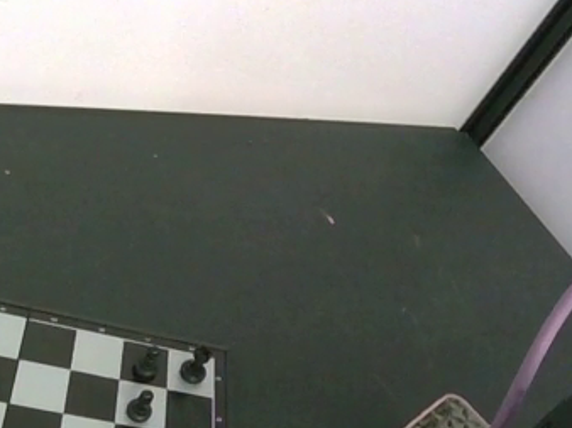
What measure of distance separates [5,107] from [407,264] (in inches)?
15.52

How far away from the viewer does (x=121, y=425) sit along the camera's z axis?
0.38 m

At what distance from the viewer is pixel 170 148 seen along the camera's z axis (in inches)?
24.55

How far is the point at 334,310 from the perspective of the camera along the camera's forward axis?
56.0 centimetres

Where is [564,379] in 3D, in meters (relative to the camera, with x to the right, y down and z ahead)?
(0.253, 0.152, 0.624)

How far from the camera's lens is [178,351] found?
1.446 feet

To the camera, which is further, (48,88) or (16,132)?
(48,88)

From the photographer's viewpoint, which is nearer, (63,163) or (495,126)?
(63,163)

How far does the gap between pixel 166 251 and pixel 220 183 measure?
11.4 centimetres

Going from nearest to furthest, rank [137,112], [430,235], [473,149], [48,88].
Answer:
[48,88] → [137,112] → [430,235] → [473,149]

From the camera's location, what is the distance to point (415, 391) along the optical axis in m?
0.53

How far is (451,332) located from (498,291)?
0.10 m

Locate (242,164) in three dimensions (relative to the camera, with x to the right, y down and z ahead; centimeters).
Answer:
(-4.3, -4.7, 65.4)

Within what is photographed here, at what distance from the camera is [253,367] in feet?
1.56

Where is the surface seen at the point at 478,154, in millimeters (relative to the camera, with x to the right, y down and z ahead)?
(237, -71, 875)

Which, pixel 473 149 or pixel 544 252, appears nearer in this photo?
pixel 544 252

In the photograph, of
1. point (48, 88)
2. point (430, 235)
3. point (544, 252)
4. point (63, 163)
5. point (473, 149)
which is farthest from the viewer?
point (473, 149)

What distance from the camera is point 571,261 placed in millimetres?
786

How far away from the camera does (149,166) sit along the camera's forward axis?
1.944ft

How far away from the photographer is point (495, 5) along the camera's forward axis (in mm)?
800

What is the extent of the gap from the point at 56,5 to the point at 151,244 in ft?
0.71

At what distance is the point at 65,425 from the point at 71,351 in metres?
0.05

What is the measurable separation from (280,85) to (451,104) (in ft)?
0.89
